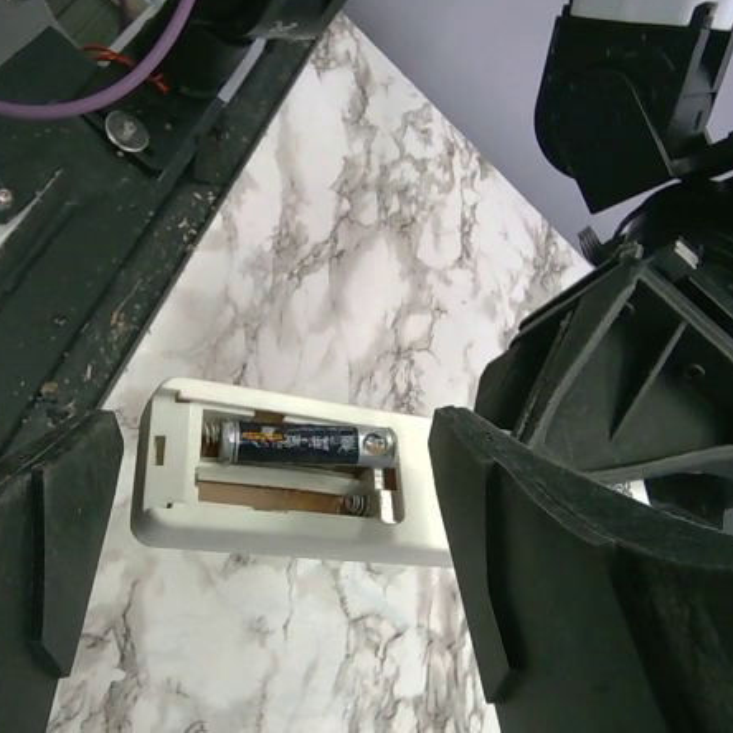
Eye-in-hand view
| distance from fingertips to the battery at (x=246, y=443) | 0.007 m |
